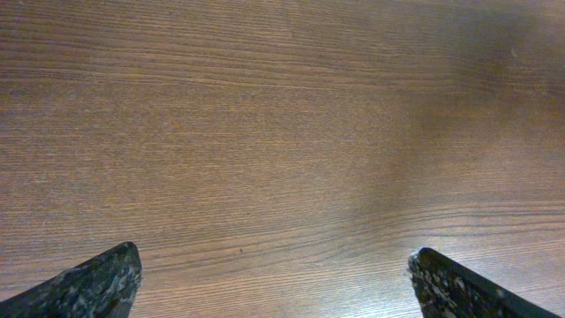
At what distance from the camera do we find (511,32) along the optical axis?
36.1cm

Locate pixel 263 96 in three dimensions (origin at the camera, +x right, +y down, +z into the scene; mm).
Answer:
(-19, -60, 276)

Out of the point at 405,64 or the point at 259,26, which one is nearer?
the point at 259,26

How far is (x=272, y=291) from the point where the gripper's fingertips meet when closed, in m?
0.190

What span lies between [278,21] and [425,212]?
25.3cm

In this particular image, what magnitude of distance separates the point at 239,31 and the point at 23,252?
25.8cm

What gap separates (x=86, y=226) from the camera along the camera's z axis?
0.760 ft

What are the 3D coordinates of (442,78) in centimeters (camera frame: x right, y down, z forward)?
(18.5, -9.4, 32.9)

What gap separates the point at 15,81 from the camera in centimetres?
22.8

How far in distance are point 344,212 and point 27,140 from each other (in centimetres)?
28.1

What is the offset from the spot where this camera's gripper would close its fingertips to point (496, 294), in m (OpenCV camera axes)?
(0.050, -0.003, -0.030)

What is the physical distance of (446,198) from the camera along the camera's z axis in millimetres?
317

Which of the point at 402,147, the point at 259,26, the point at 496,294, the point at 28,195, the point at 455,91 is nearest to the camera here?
the point at 496,294

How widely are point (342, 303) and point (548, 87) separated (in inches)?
15.04

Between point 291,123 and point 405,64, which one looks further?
point 405,64

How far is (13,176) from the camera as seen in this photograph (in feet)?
0.729

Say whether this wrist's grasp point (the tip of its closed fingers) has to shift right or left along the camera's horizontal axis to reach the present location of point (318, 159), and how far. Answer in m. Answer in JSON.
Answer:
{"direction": "right", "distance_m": 0.036}

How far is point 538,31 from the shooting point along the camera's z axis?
1.223 ft

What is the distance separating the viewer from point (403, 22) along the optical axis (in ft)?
1.058

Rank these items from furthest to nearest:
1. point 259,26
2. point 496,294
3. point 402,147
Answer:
1. point 402,147
2. point 259,26
3. point 496,294

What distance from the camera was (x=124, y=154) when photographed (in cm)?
24.3

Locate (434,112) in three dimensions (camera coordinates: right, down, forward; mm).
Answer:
(172, -53, 323)

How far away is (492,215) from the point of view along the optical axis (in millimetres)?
331

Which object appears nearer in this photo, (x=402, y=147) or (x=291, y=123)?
(x=291, y=123)

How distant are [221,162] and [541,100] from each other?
0.409 meters

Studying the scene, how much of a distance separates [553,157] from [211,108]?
0.423 m

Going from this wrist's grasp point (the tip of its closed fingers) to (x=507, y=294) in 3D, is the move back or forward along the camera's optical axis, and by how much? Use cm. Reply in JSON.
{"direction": "back", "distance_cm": 3.0}
